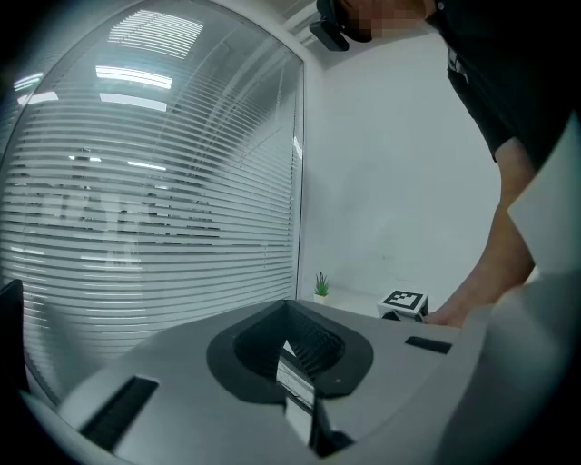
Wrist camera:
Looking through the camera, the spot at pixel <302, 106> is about 625mm away.
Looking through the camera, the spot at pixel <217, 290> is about 369mm away.
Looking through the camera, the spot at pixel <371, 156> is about 505mm away.
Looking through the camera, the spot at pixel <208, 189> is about 358mm away.
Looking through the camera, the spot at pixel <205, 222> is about 356mm away.
